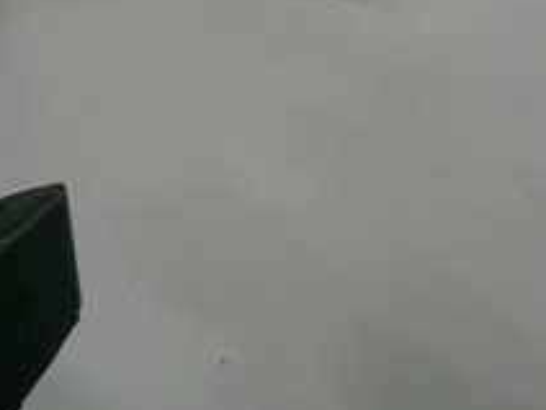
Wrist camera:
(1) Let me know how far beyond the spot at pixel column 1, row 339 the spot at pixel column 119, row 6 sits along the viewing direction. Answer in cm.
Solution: 16.7 cm behind.
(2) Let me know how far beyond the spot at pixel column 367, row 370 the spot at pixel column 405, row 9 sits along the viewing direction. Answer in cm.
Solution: 5.6 cm behind.
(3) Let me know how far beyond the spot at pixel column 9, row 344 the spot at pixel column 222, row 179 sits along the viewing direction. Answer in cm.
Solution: 11.7 cm behind.
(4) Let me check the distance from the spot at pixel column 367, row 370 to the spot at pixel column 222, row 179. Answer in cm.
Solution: About 7.8 cm, straight-line.
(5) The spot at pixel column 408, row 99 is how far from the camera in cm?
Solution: 19.3 cm, roughly.
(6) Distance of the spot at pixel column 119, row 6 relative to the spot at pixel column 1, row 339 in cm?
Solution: Estimated: 19.8 cm.
